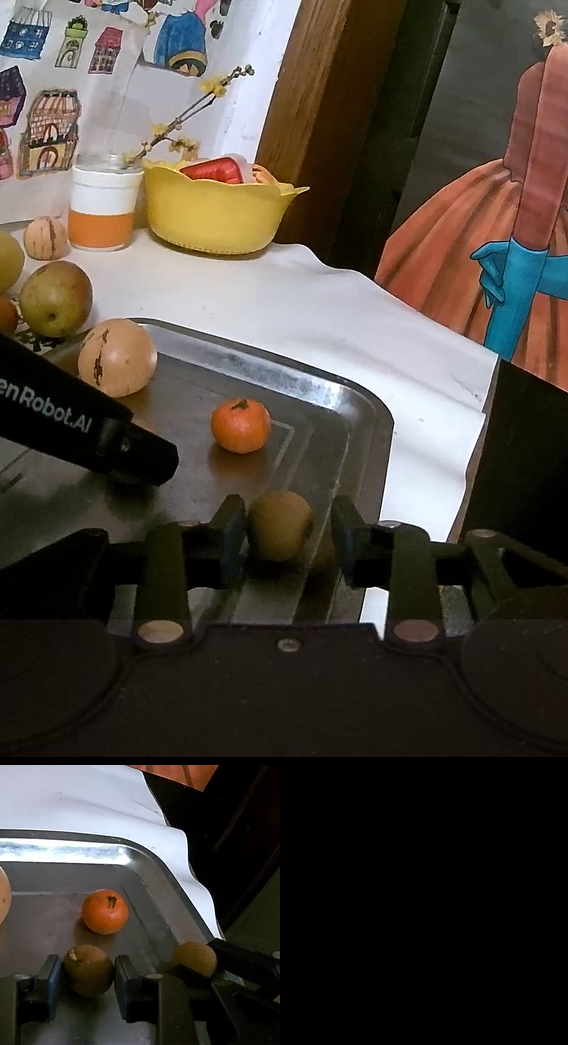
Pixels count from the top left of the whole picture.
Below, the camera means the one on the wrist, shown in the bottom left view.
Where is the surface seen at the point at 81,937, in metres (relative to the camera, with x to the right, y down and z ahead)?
(-0.036, 0.021, 0.195)

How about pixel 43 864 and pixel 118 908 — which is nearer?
pixel 118 908

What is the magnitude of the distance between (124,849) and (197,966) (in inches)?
4.91

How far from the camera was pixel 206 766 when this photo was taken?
0.85m

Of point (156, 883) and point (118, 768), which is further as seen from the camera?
point (118, 768)

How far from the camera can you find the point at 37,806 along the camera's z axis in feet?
0.95

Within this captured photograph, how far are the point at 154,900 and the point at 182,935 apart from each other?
0.04 m

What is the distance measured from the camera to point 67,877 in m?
0.23

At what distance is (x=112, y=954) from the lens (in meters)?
0.20

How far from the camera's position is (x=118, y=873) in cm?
25.4

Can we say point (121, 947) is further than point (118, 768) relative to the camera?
No

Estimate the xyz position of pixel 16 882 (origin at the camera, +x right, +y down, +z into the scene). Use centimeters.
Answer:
(-8.2, -1.5, 20.1)

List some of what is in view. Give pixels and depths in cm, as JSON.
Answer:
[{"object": "printed white tablecloth", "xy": [8, 774], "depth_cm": 31.3}, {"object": "small shiny orange tangerine", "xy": [105, 912], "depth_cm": 19.0}]

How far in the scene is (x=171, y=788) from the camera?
34.71 inches

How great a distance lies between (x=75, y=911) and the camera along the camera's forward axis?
208 millimetres

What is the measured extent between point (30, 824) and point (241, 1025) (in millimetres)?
245

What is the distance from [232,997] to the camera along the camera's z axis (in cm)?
9.0

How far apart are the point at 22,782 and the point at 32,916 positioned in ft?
0.65
